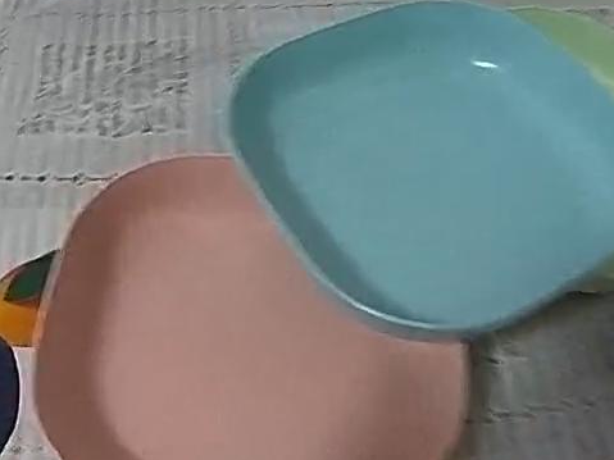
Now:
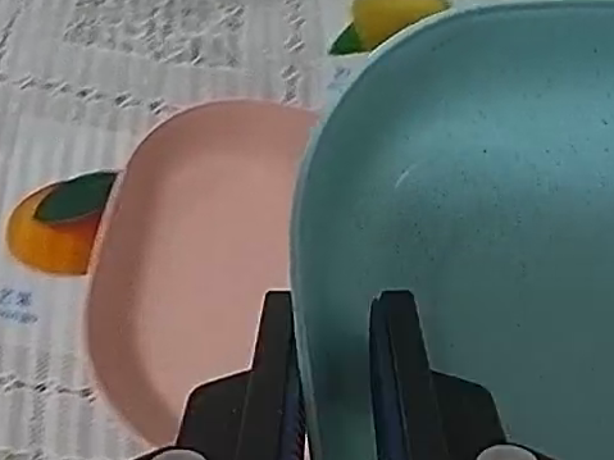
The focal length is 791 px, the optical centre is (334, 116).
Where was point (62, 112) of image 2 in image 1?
[24, 199]
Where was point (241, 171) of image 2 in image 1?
[187, 225]
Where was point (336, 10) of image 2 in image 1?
hidden
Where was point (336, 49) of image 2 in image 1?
hidden
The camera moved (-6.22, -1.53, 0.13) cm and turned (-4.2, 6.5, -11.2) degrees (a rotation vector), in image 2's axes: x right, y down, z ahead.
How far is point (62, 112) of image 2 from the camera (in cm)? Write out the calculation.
In image 1: (24, 199)
Lens distortion: too large to triangulate
Depth by eye ≈ 30.3 cm
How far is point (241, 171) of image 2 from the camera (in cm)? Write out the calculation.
In image 1: (187, 225)
Lens distortion: small
Corrected for the turn = (187, 225) rotated by (4.2, -6.5, 11.2) degrees = (80, 129)
Shift in x = 80 - 241 = -161 px
Pixels from centre = 80 - 334 = -254 px
Depth = (focal length · move right - pixels from centre · move ahead) / shift = (791 · (-6.22) - (-254) · 0.13) / (-161) = (-4920.02 - (-33.02)) / (-161) = -4887 / (-161) = 30.4 cm
